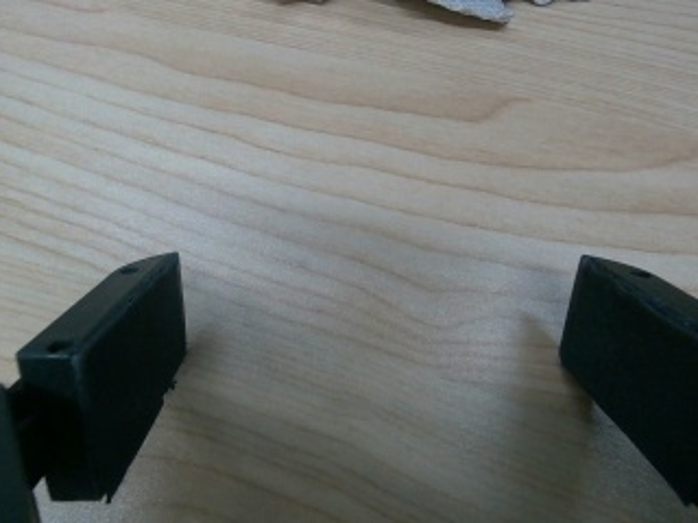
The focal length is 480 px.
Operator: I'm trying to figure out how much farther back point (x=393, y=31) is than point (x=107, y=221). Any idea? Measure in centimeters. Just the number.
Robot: 3.5
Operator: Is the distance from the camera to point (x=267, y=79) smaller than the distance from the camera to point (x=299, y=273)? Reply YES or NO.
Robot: NO.
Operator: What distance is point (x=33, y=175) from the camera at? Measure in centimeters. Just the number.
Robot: 12.0
